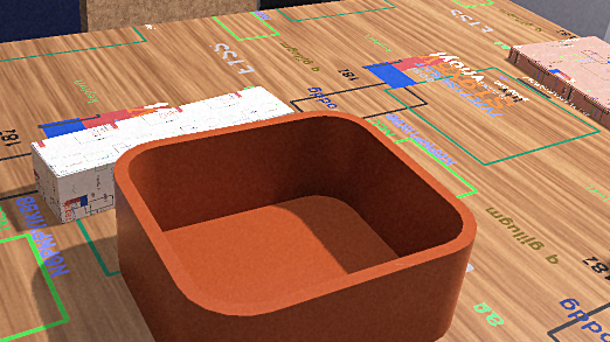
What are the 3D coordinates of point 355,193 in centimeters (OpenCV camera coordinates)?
(3.7, 1.6, 53.4)

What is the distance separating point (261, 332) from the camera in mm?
356

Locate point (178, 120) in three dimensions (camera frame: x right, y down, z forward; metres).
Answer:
(-0.094, -0.037, 0.553)

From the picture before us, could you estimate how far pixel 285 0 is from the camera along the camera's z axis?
7.147 ft

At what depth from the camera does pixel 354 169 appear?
528 mm

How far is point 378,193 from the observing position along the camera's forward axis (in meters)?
0.51

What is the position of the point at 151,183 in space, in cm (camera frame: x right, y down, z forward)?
(-9.8, 0.8, 47.3)

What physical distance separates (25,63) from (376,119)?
0.33m

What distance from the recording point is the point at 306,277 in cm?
47.5

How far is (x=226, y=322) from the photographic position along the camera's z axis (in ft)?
1.15

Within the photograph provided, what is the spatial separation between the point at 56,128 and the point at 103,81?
0.298 feet

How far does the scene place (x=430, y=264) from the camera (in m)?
0.40

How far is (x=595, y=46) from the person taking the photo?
32.47 inches

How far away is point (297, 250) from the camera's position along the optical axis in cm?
49.7

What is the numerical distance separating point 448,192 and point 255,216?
0.476 ft

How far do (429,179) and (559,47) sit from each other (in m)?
0.43
